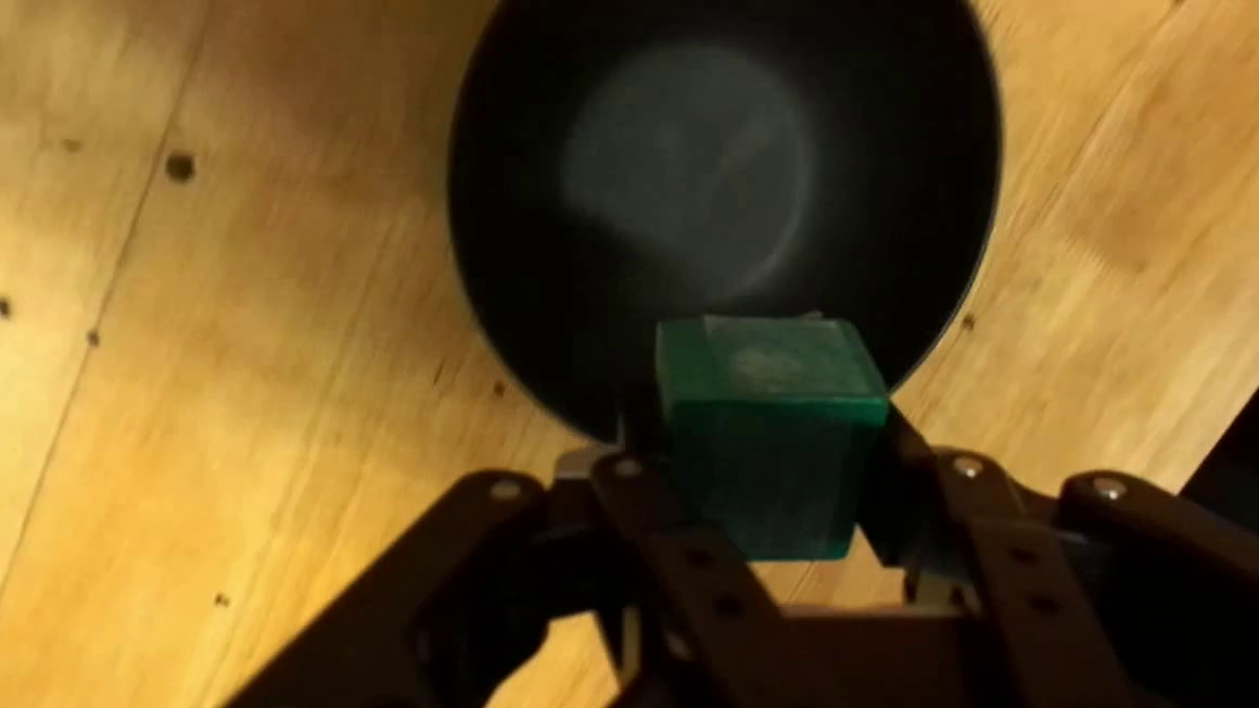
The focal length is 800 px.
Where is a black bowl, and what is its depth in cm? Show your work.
Pixel: (725, 153)
Endpoints: (450, 219), (990, 219)
Span in the image = 990 - 450 = 540 px
True span: about 17.7 cm
Depth = focal length * true span / span in the image = 800 * 17.7 / 540 = 26.2 cm
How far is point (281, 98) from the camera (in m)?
0.276
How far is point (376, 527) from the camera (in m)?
0.323
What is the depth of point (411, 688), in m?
0.082
